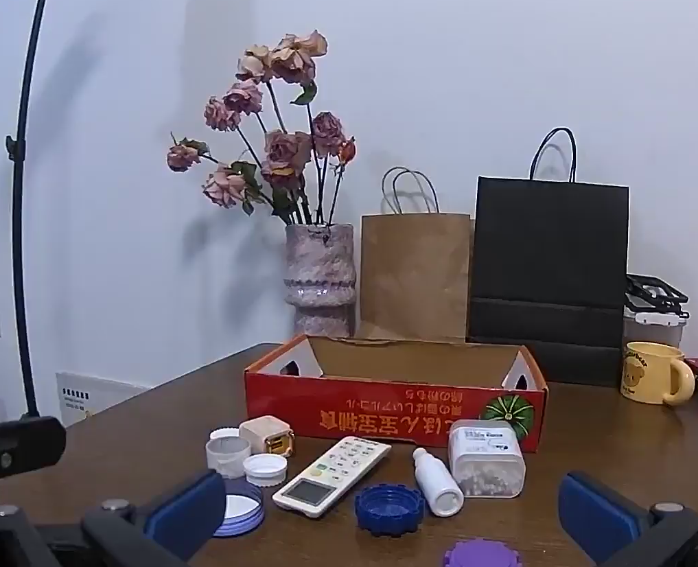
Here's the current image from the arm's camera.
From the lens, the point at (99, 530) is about 2.8 inches away.
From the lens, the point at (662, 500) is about 14.8 inches away.
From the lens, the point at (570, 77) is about 33.1 inches away.
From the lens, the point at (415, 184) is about 37.9 inches away.
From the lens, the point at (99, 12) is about 48.4 inches away.
